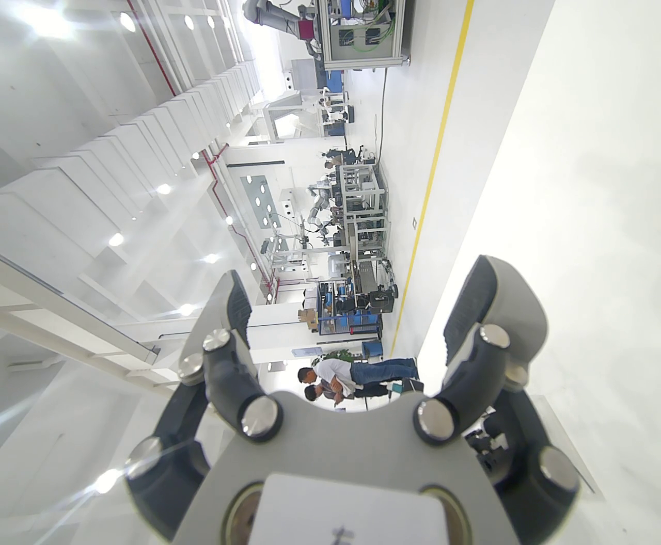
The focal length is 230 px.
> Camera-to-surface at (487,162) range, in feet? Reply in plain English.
Approximately 4.4 ft.
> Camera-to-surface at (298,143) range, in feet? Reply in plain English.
Approximately 18.0 ft.
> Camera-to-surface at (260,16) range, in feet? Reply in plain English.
Approximately 7.6 ft.
